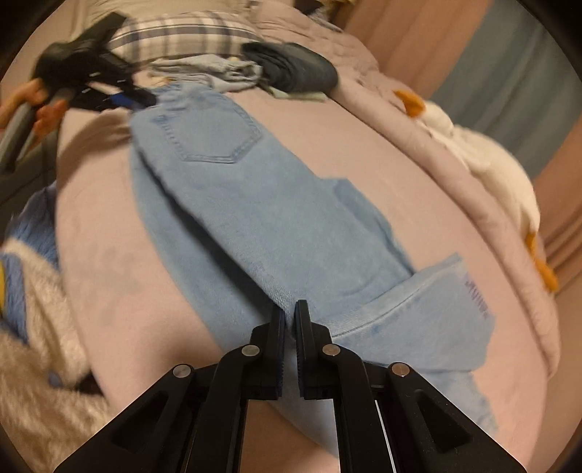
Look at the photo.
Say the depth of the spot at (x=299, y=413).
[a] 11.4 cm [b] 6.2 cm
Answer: [a] 11.4 cm
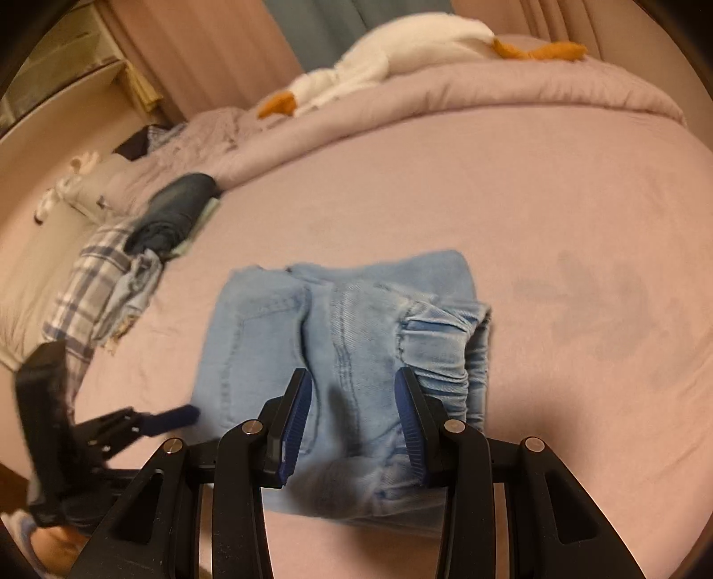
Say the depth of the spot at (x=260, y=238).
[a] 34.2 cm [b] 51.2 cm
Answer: [a] 34.2 cm
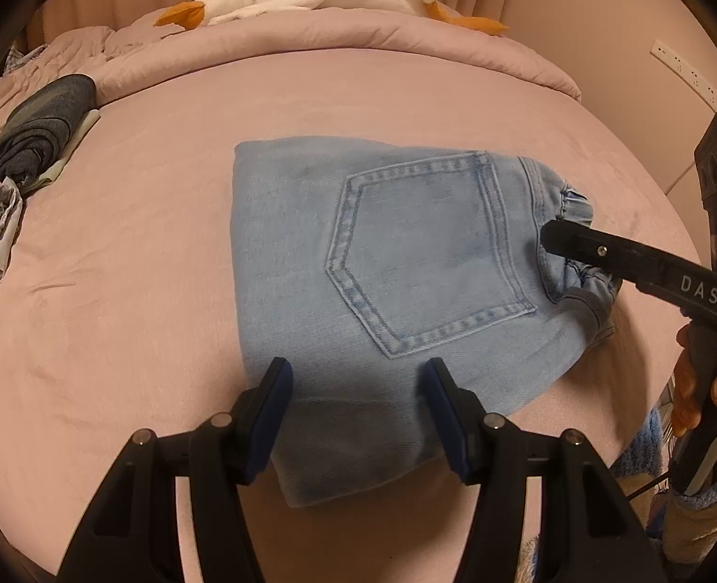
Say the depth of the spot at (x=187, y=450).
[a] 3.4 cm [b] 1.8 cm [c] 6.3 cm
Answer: [c] 6.3 cm
